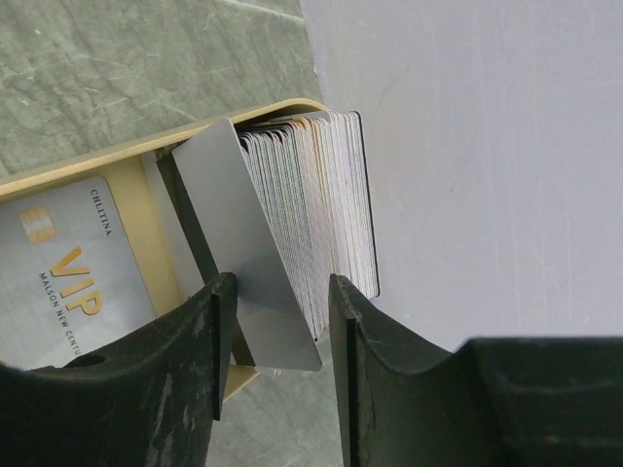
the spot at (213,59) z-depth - 7.5 inches.
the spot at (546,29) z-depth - 6.7 inches.
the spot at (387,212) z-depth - 10.3 inches.
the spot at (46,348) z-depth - 5.7 inches.
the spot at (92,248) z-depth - 6.0 inches.
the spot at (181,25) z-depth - 7.0 inches.
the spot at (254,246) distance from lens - 5.4 inches.
